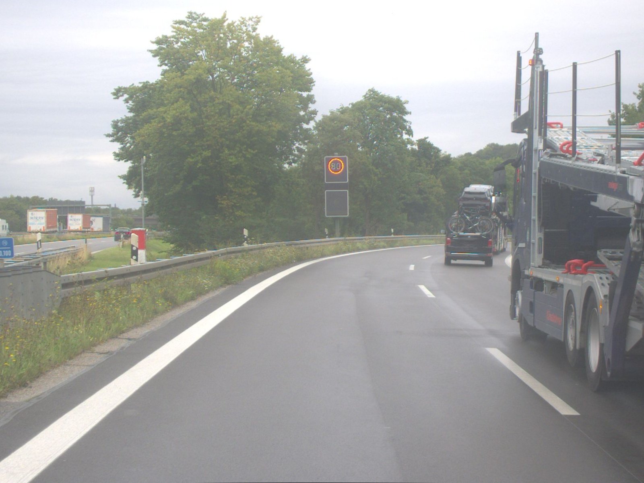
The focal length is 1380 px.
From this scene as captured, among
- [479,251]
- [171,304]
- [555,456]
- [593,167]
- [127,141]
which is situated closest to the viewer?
[555,456]

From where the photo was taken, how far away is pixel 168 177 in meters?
51.4

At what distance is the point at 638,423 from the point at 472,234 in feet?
135

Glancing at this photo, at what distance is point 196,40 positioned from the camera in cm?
5022

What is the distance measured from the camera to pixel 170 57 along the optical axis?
2000 inches

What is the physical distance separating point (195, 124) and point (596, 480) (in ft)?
138

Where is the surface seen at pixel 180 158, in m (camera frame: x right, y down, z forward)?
(-5.25, -3.06, 51.02)

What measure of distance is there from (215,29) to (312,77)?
4.33 metres

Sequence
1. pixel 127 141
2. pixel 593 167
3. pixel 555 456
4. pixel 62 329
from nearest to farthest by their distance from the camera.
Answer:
pixel 555 456 → pixel 593 167 → pixel 62 329 → pixel 127 141

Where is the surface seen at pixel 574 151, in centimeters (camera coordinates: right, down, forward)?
(293, -103, 1602)

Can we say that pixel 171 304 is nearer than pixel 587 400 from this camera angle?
No

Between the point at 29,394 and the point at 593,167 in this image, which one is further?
the point at 593,167

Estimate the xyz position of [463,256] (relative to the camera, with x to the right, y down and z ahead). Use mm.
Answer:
(5354, 575, 52140)

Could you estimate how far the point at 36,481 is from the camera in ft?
26.6

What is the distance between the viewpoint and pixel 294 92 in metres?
55.2

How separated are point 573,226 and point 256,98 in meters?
34.2

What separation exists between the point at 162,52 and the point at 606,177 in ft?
139

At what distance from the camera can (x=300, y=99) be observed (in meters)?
50.5

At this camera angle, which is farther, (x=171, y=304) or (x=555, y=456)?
(x=171, y=304)

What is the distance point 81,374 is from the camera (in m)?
13.6

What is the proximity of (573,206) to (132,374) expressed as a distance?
19.0 feet

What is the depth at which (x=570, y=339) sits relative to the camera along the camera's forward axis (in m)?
14.3

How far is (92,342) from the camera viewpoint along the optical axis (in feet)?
51.3
